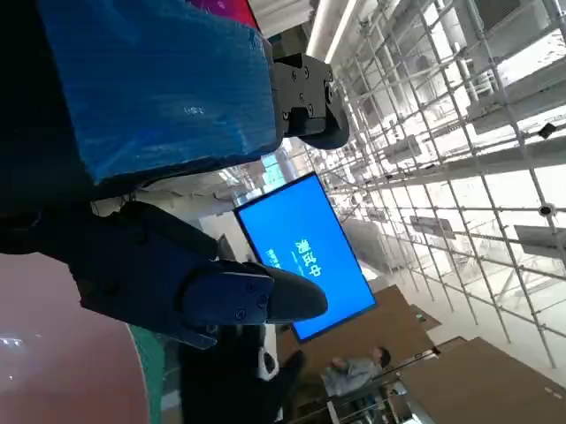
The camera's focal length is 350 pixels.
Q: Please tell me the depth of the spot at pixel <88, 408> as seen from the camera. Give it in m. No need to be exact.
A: Roughly 0.31 m.
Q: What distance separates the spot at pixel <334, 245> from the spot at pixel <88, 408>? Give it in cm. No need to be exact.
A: Roughly 114 cm.
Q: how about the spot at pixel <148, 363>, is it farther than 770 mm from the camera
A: No.
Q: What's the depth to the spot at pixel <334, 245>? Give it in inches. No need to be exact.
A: Roughly 55 in.
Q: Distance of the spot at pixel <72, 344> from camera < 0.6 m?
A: Yes.
